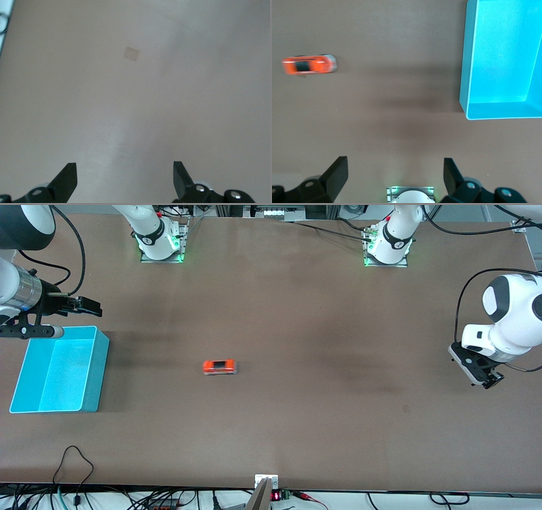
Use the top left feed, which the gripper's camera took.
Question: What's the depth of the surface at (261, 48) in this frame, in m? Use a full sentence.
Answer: From where the picture was taken, the surface at (261, 48) is about 0.299 metres away.

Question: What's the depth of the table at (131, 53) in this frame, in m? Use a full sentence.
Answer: From where the picture was taken, the table at (131, 53) is about 0.333 metres away.

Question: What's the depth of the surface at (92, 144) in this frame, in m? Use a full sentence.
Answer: From where the picture was taken, the surface at (92, 144) is about 0.381 metres away.

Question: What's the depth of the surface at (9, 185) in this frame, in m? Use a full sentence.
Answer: From where the picture was taken, the surface at (9, 185) is about 0.438 metres away.

